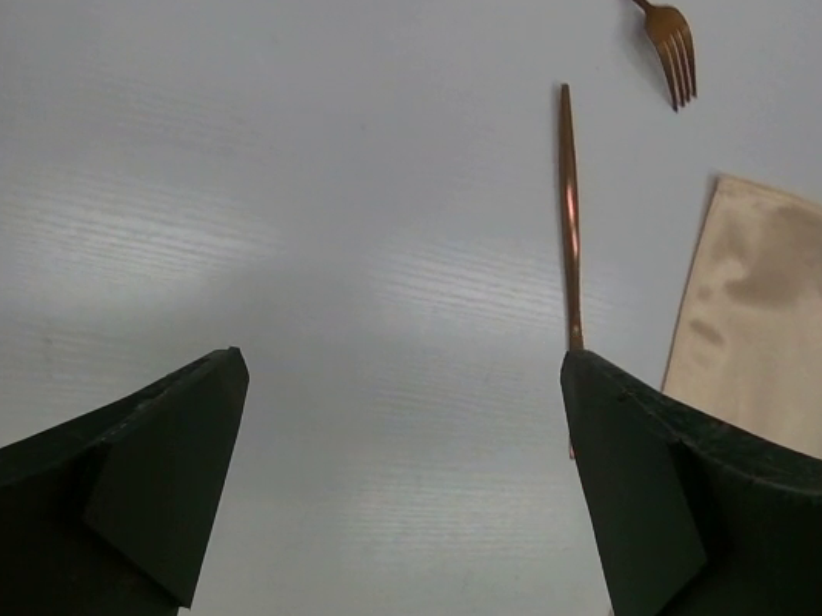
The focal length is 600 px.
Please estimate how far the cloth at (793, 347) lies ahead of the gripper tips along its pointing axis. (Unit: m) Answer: 0.14
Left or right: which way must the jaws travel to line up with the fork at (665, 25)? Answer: right
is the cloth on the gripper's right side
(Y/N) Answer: Y
